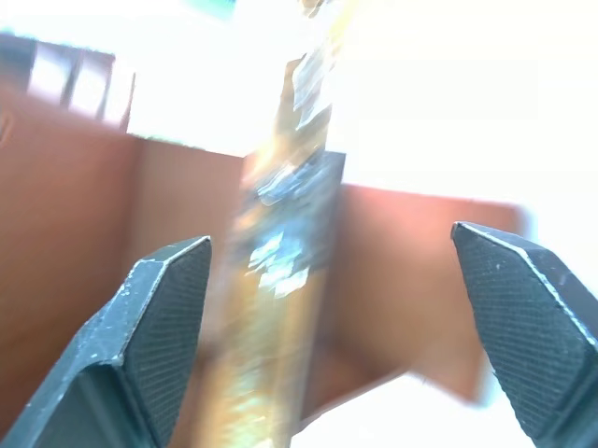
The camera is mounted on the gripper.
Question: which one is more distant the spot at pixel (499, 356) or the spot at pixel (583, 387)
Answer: the spot at pixel (499, 356)

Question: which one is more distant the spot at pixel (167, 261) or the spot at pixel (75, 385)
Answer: the spot at pixel (167, 261)

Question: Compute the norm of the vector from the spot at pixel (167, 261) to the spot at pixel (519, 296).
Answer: 7.2 cm

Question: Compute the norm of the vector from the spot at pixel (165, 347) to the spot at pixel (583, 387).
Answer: 7.4 cm

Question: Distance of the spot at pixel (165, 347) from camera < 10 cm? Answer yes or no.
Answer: yes

